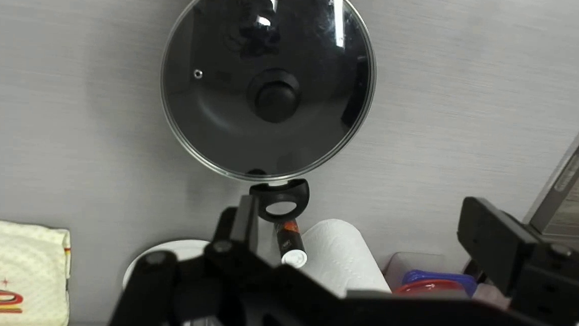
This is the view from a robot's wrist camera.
The range from the camera to the lid at (x=232, y=126) is 0.457 m.
Along the camera's viewing axis, the spot at (x=480, y=74) is 0.582 m out.
The spot at (x=502, y=273) and the lid at (x=232, y=126) are 0.367 m apart.
